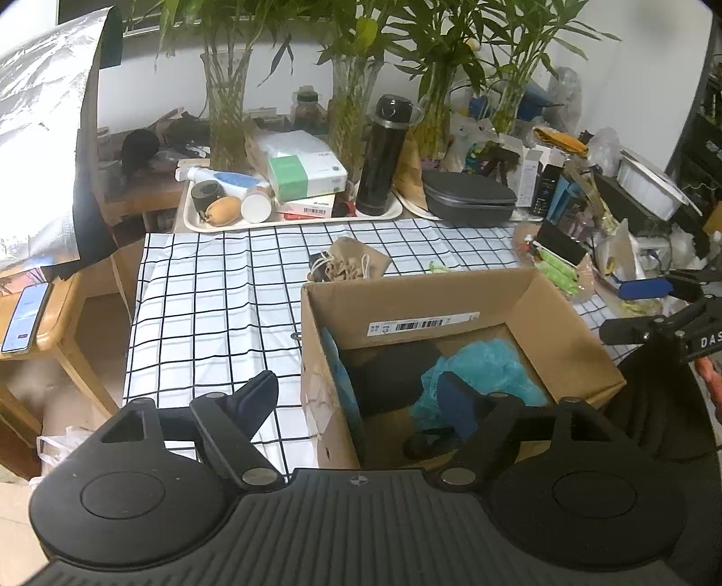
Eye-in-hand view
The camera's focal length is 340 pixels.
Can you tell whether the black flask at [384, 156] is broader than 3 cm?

Yes

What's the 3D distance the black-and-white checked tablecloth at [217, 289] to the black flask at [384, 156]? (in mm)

About 370 mm

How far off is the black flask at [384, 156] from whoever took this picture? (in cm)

About 57 cm

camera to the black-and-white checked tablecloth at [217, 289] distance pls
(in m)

About 0.46 m

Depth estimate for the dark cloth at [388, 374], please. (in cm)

About 33 cm

